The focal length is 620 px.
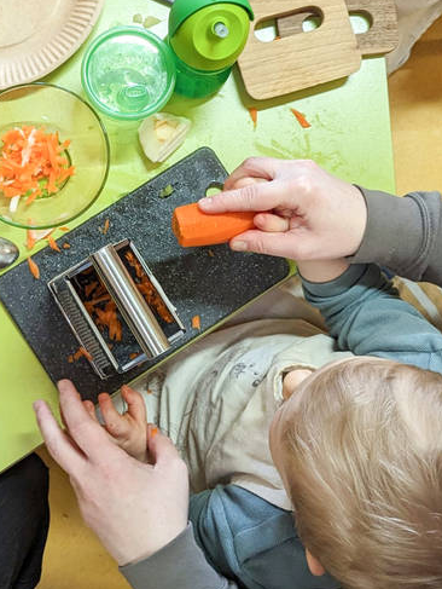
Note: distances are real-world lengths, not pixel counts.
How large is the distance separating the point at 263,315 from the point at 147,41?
1.34 ft

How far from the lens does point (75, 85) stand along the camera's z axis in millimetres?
761

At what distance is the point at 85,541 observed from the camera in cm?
123

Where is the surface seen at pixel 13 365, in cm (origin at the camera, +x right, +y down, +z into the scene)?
(-25, 8, 73)

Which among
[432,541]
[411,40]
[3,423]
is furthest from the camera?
[411,40]

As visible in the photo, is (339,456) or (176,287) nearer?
(339,456)

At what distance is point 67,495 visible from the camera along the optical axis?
1230 millimetres

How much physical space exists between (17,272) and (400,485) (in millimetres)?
490

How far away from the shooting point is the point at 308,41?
0.78 m

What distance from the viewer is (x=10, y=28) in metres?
0.75

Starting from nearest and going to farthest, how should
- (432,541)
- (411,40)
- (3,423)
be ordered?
(432,541), (3,423), (411,40)

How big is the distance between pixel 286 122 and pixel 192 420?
420 millimetres

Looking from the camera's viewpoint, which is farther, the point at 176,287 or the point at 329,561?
the point at 176,287

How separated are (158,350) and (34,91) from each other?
338mm

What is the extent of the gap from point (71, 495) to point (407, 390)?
34.7 inches

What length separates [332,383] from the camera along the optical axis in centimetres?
59

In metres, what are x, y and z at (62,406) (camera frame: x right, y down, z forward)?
(-0.18, 0.13, 0.69)

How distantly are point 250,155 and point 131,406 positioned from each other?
345mm

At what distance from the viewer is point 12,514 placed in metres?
0.86

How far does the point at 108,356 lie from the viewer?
2.37 ft

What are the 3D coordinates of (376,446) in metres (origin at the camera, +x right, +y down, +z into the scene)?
(0.14, 0.13, 0.53)

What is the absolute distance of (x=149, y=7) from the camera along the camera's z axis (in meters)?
0.77
